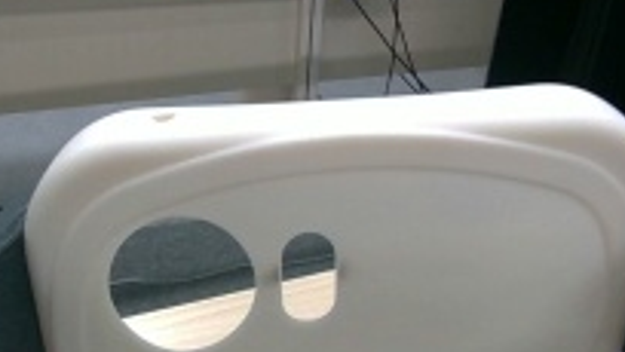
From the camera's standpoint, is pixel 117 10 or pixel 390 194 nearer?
pixel 390 194

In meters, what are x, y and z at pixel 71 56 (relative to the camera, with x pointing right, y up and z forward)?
(-0.563, 0.279, 1.527)

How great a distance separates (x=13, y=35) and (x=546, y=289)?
5.158 feet

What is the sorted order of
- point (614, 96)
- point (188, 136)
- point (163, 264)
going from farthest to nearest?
point (163, 264) → point (614, 96) → point (188, 136)

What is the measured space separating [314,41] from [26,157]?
1.01 meters

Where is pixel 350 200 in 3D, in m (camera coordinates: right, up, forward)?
(0.005, -0.003, 0.081)

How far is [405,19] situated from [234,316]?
4.627 feet

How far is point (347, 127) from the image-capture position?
0.08 m

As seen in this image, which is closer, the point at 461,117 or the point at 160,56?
the point at 461,117

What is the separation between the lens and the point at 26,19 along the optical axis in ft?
4.76

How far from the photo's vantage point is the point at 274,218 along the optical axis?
0.267 feet

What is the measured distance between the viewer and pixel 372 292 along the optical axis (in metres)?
0.09

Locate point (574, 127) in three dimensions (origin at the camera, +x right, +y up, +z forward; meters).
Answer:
(0.032, 0.006, 0.082)

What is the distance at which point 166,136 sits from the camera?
78mm

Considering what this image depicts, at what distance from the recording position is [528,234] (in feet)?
0.28

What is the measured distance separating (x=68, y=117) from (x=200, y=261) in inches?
40.22

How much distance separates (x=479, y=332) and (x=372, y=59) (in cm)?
174.7

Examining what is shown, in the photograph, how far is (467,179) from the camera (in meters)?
0.08

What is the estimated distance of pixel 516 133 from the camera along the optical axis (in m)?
0.08

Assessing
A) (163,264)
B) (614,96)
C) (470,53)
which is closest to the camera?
(614,96)

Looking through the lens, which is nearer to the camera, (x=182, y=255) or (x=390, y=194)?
(x=390, y=194)

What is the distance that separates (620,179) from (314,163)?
0.04 metres

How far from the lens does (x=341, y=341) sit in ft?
0.29
